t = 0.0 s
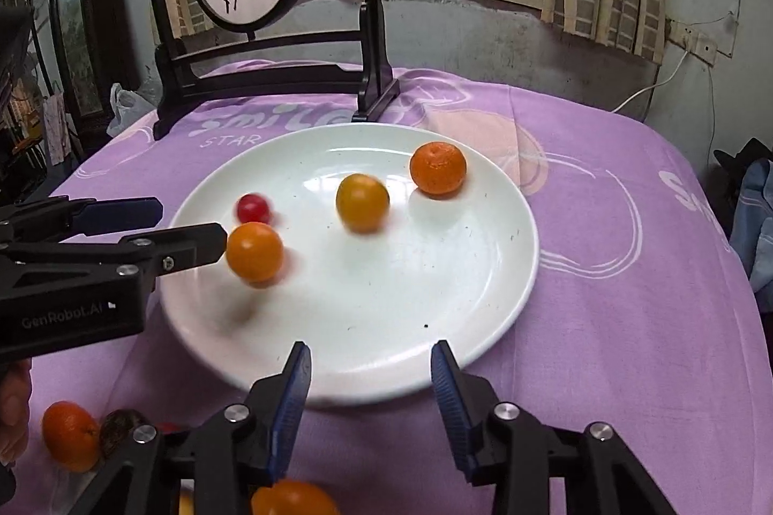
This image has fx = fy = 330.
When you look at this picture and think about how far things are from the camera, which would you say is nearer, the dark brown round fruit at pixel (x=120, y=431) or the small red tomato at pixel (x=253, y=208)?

the dark brown round fruit

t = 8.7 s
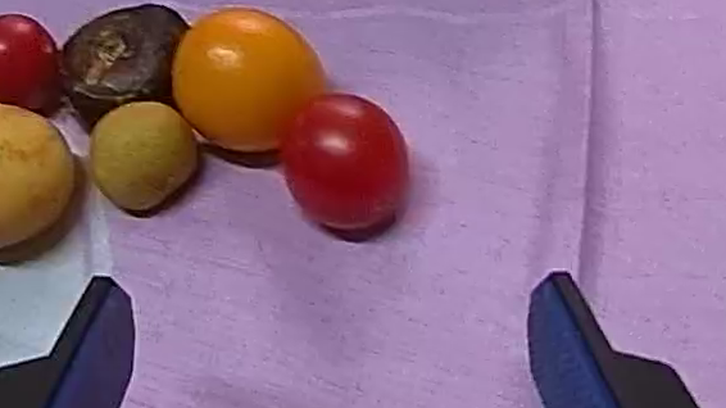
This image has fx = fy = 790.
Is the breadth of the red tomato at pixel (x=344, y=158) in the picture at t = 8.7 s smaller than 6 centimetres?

yes

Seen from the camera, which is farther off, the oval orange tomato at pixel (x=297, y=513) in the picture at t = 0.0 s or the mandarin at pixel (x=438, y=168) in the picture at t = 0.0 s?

the mandarin

